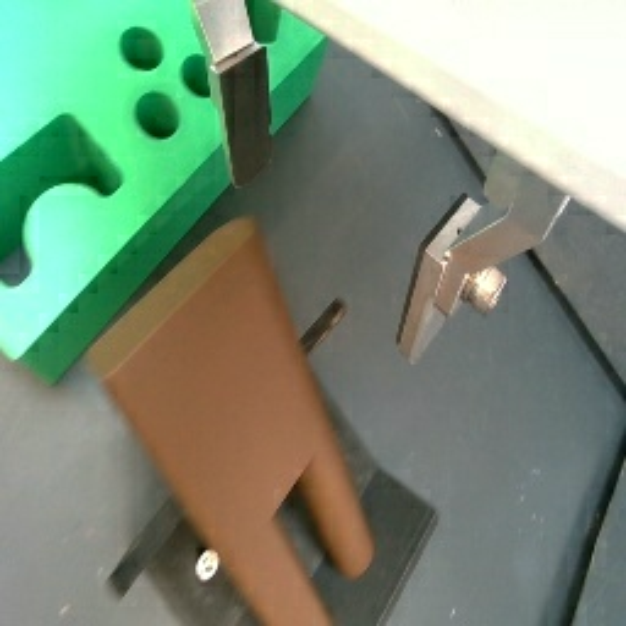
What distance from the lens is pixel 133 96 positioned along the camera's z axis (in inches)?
7.53

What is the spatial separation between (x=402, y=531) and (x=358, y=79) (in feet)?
0.842

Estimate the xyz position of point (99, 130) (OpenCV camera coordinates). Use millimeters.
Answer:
(-99, -66, 182)

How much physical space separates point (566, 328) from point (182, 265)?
328 millimetres

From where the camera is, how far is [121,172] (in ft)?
0.594

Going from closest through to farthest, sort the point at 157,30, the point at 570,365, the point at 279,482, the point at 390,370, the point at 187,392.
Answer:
the point at 187,392
the point at 279,482
the point at 157,30
the point at 390,370
the point at 570,365

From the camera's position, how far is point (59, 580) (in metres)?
0.178

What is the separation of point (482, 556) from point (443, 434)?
63 mm

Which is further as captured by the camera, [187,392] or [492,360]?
[492,360]

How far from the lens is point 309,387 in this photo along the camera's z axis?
0.503 ft

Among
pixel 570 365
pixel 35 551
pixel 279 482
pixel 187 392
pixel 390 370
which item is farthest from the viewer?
pixel 570 365

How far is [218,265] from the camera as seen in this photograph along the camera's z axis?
11.9 centimetres

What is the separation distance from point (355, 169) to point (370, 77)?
7.3cm

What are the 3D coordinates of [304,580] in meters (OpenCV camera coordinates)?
(-0.001, 0.087, 0.164)

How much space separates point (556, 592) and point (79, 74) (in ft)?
1.232

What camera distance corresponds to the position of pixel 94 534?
0.186 meters

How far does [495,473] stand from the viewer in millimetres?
268

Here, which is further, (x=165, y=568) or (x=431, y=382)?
(x=431, y=382)

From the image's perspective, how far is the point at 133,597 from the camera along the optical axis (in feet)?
0.607

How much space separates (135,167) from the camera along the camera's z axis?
0.183 meters

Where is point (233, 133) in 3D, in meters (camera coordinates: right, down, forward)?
(-0.028, -0.052, 0.148)

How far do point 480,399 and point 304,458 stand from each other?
17.8cm

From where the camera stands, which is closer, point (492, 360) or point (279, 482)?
point (279, 482)
